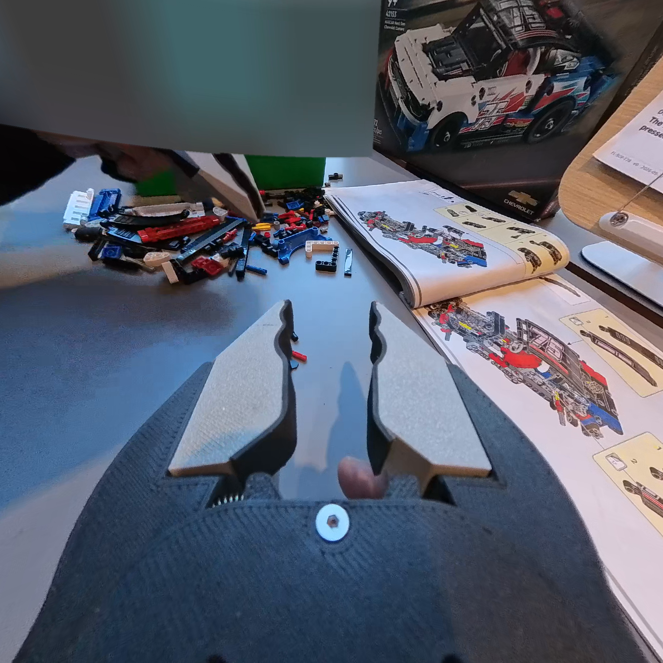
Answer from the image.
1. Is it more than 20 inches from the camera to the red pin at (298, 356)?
no
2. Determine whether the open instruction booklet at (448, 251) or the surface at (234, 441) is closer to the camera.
Going with the surface at (234, 441).
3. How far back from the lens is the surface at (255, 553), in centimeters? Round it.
Depth: 5 centimeters.
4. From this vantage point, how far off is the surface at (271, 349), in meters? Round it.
The surface at (271, 349) sits about 0.10 meters away.
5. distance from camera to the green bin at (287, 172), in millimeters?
Roughly 412 millimeters from the viewpoint.
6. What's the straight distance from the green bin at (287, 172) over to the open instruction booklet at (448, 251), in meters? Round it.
Just about 0.27 meters.
